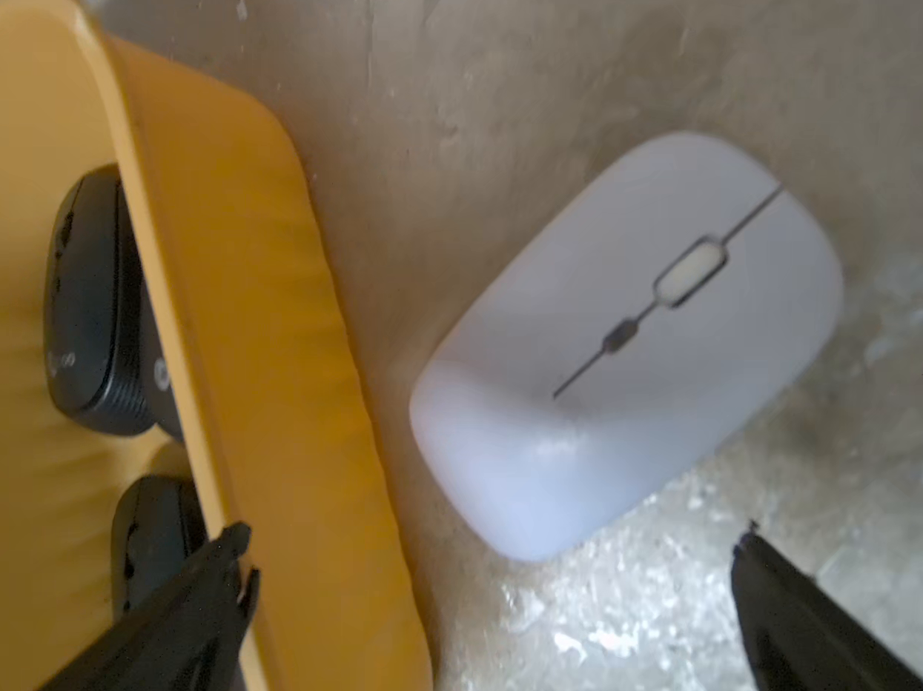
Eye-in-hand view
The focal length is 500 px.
> Which way should you move, and how far in each direction, so you point directly at the yellow bin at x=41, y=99 (cm)? Leave out the unit. Count right and up as positive.
-14.2, 6.5
> What about the matte white mouse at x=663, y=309, within 2.9 centimetres of the jaw tips? True or false?
False.
> How far should I advance the hand so its fingertips are level with the yellow bin (cm)? Leave out the unit.
10.3
